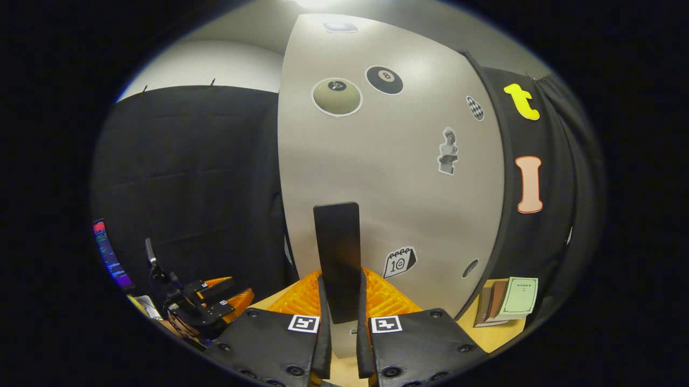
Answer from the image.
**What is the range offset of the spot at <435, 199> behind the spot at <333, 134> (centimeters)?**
3.3 centimetres

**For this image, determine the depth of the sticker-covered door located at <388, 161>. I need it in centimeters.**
16.1 centimetres

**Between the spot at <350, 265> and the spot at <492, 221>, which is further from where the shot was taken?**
the spot at <492, 221>

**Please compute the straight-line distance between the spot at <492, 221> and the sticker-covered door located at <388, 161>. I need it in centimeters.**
23.3 centimetres

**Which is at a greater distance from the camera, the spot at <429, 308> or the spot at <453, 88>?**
the spot at <429, 308>

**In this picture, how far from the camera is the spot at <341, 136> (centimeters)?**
14.7 centimetres

